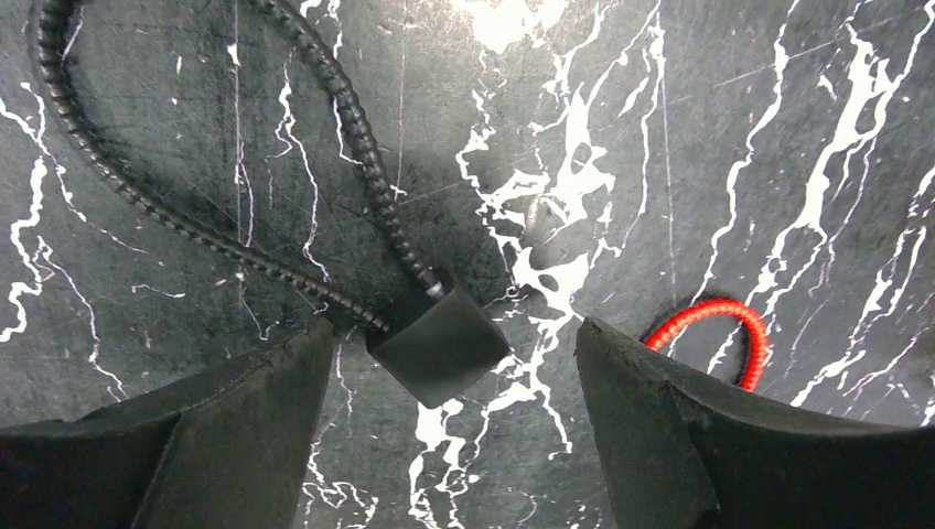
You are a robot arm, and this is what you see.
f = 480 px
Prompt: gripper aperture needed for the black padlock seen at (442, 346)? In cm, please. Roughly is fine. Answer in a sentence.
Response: A grasp on the black padlock seen at (442, 346) requires a jaw opening of about 3cm.

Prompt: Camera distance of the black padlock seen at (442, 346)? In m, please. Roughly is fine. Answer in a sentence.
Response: The depth of the black padlock seen at (442, 346) is 0.14m.

